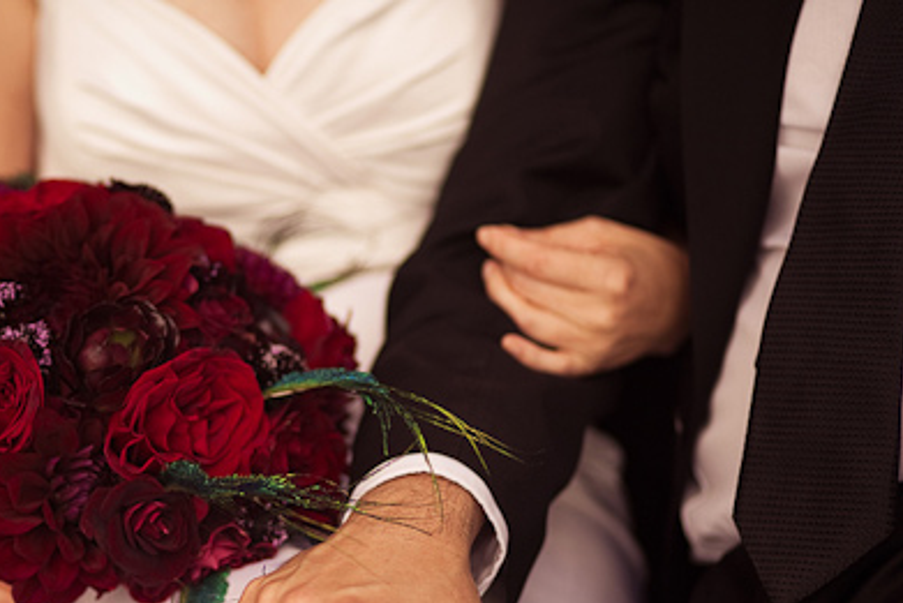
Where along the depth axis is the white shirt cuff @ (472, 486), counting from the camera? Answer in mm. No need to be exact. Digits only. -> 869
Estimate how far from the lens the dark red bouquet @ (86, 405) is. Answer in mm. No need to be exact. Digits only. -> 822
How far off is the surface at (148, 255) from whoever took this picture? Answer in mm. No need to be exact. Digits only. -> 857
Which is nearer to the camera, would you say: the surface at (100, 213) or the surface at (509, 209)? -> surface at (100, 213)
